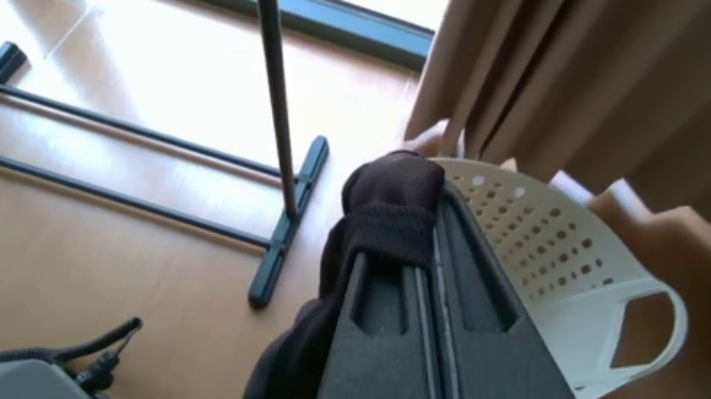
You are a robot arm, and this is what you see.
Query: farther from camera: the point at [9, 107] than the point at [691, 143]? (Y/N)
Result: Y.
Query: farther from camera: the point at [591, 114] than the point at [120, 130]? (Y/N)
Result: N.
Query: farther from camera: the point at [132, 174] than the point at [20, 333]? (Y/N)
Result: Y.
